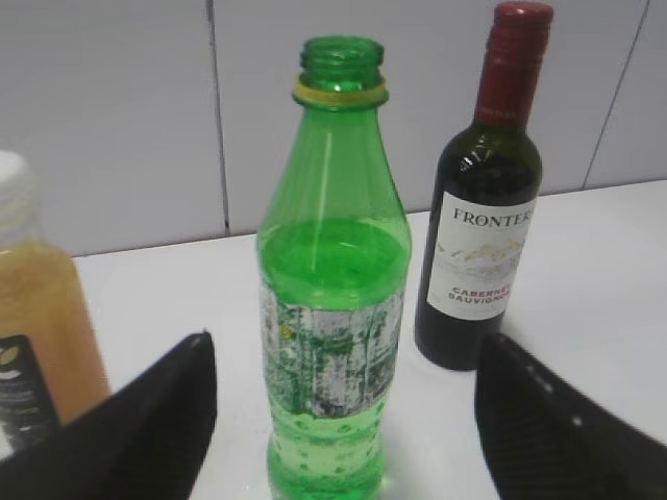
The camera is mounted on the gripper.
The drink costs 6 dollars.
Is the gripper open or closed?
It is open
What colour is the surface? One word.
White
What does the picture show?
Three bottles stand on a white surface, one green, one dark with a red top and one holding amber liquid, with dark gripper fingers at the bottom.
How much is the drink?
6 dollars
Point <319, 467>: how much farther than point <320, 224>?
Point <319, 467> sits 6.4 centimetres further back.
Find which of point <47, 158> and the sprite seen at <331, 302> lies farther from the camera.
My answer is point <47, 158>.
